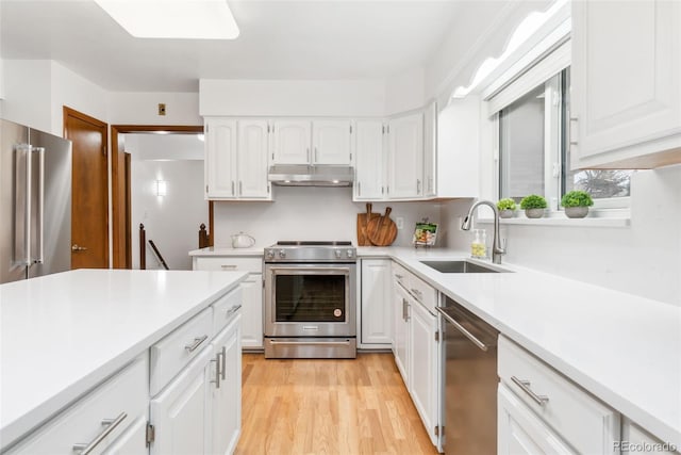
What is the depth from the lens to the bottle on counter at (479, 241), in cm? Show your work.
Edge pixels: (479, 229), (478, 258)
Actual size across the line of sight ≈ 19.5 cm
Size in pixels = sqrt((479 - 478)^2 + (258 - 229)^2) = 29 px
Focal length ≈ 360 px
Depth = focal length * actual size / size in pixels = 360 * 19.5 / 29 = 242.1 cm
